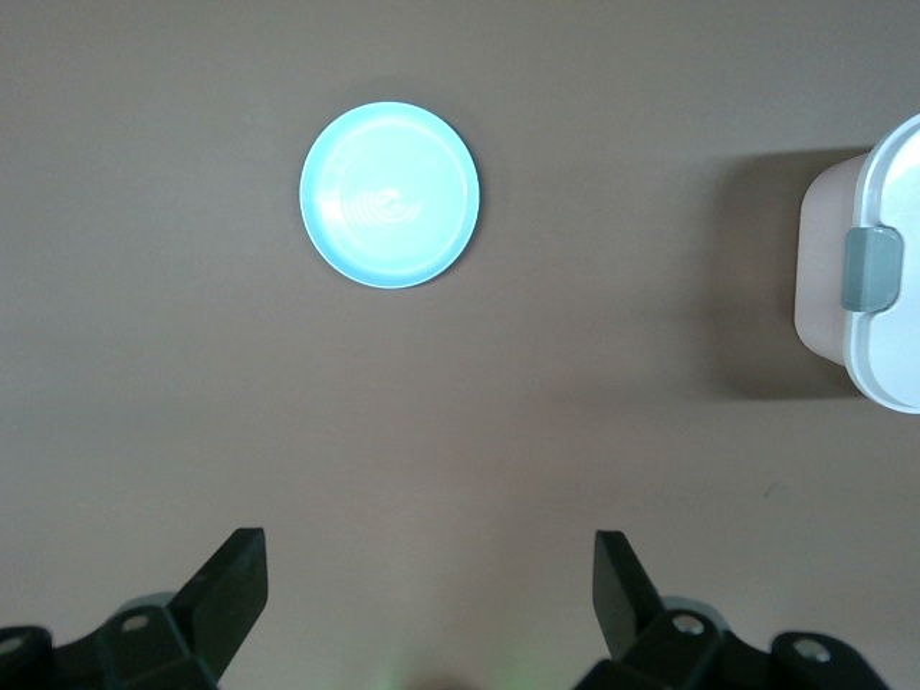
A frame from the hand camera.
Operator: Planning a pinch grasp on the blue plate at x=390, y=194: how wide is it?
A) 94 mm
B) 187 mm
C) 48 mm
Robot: B
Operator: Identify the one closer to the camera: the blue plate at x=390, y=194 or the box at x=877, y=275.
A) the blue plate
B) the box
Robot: B
